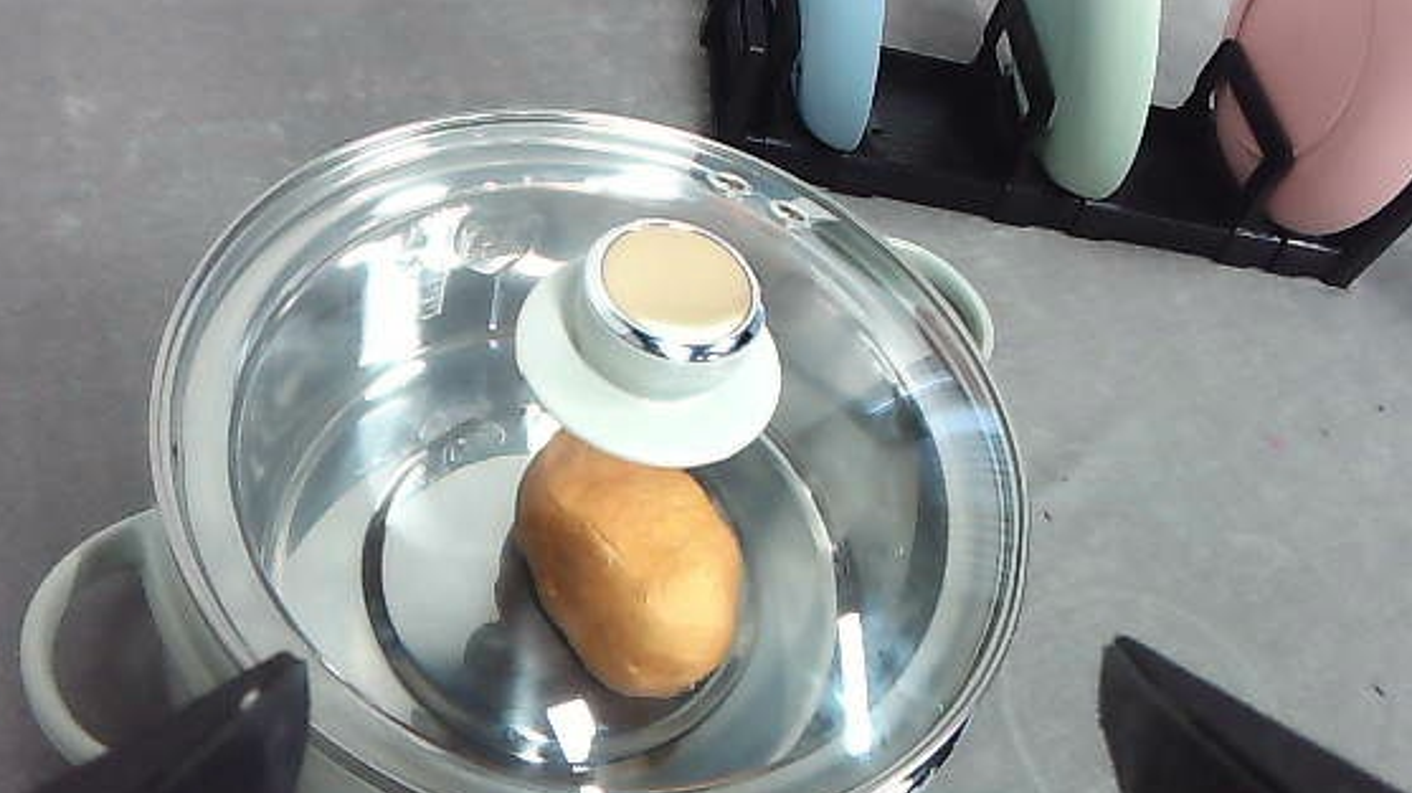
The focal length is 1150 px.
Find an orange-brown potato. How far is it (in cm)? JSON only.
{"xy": [632, 566], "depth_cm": 34.7}
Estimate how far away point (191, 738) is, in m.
0.103
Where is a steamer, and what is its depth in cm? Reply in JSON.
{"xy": [44, 632], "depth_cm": 26.6}
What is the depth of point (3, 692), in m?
0.373
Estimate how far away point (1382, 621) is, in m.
0.555
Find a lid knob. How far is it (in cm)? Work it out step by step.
Pixel: (670, 312)
Endpoints: (583, 257), (737, 449)
Size in pixels = √((737 - 583)² + (449 - 257)²) = 246 px
Actual size ≈ 6.2 cm
Depth = focal length · actual size / size in pixels = 1150 · 6.2 / 246 = 29.0 cm
